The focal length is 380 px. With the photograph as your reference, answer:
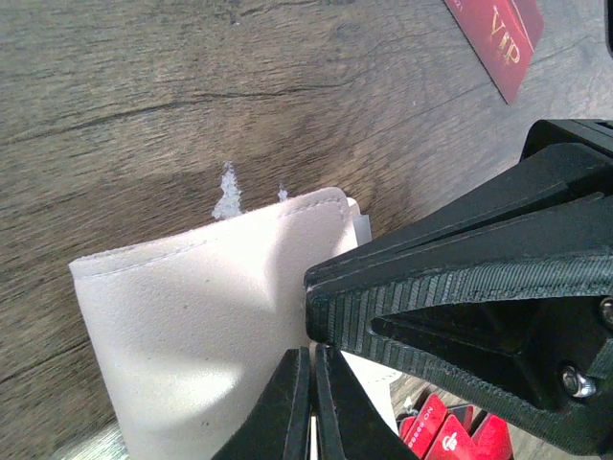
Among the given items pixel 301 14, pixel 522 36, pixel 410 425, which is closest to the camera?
pixel 301 14

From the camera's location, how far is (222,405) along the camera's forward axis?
3.49 inches

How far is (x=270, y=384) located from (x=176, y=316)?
1.00 inches

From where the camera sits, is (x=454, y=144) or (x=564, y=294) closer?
(x=564, y=294)

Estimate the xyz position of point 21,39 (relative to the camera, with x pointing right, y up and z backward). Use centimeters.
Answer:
(-5.8, 3.9, -7.5)

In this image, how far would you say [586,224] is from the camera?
72 mm

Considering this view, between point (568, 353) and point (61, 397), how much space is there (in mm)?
116

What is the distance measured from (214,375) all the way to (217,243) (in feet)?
0.101

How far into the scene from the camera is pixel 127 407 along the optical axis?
8.1 centimetres

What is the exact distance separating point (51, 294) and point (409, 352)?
82 millimetres

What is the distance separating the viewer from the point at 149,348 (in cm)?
7.9

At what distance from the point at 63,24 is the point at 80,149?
0.026m

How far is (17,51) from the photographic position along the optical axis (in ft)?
0.244

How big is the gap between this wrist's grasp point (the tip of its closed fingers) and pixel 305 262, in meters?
0.028

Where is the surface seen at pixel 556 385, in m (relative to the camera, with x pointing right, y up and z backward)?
(0.059, -0.037, -0.089)

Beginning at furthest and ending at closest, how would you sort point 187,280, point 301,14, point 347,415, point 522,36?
point 522,36 > point 301,14 > point 187,280 > point 347,415

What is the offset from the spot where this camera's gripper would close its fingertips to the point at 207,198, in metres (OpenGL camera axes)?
(-0.028, 0.044, -0.003)

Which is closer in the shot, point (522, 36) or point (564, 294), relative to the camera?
point (564, 294)

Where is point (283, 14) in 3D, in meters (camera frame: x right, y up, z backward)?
(-0.008, 0.063, -0.107)

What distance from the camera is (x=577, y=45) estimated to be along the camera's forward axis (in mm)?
215

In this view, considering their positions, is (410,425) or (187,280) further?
(410,425)

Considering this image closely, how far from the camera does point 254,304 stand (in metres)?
0.091

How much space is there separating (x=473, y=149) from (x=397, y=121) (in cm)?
4.9

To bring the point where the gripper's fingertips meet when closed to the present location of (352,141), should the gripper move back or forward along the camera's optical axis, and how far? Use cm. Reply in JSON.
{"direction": "forward", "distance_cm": 3.0}

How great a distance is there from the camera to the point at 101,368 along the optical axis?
7.9 centimetres

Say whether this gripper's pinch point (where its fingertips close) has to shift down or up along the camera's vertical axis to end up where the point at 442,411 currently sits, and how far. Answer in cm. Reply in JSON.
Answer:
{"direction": "down", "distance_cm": 4.3}

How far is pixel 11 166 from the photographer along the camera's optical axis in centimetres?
7.5
